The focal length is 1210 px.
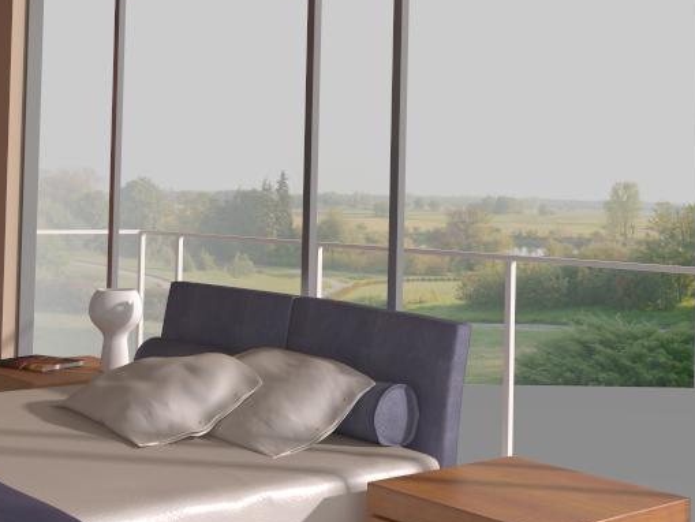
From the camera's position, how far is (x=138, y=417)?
3.80 m

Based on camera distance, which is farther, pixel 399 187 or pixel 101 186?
pixel 101 186

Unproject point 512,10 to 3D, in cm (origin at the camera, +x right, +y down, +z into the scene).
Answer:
(328, -498, 2367)

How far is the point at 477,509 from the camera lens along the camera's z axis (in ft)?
9.85

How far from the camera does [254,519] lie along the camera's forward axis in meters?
3.16

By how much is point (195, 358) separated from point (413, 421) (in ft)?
2.49

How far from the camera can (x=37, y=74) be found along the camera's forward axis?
7.02m

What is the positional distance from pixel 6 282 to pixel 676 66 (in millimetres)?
19142

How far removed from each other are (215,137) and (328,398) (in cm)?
2046

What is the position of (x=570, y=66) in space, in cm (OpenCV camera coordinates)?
(443, -386, 2372)

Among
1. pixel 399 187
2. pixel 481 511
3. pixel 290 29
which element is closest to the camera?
pixel 481 511

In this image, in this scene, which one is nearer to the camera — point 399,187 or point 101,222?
point 399,187

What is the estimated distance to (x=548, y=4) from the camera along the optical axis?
2365 cm

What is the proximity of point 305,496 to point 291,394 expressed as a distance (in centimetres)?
55

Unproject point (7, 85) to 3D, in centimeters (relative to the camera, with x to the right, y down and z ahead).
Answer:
(-195, -101, 698)

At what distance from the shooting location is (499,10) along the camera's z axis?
23.7 metres

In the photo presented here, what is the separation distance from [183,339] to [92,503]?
6.14 ft

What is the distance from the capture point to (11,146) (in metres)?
6.98

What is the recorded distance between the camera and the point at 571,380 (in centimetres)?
2404

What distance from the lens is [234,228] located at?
23.9 metres

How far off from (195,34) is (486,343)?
836cm

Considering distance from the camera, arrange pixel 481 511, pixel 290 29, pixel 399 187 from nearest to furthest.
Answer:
pixel 481 511 → pixel 399 187 → pixel 290 29
